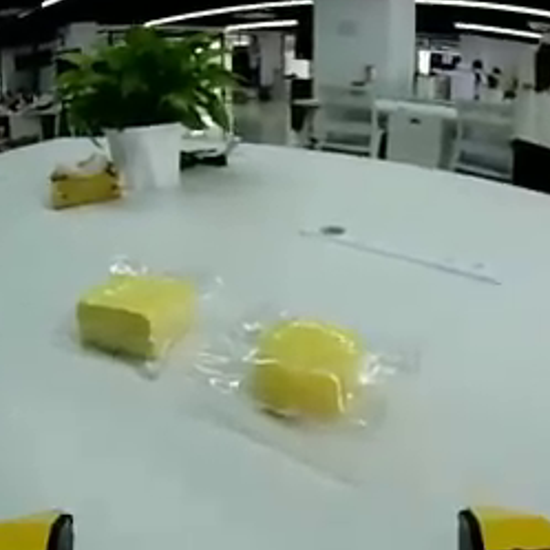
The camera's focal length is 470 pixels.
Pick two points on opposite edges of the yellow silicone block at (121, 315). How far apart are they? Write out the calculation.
Physical size ≈ 10.3 cm
Edges: (77, 312), (192, 320)
Size in the image = √((192 - 77)² + (320 - 312)²) = 115 px
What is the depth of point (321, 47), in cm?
500.4
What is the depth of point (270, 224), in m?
0.686
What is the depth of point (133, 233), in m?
0.665
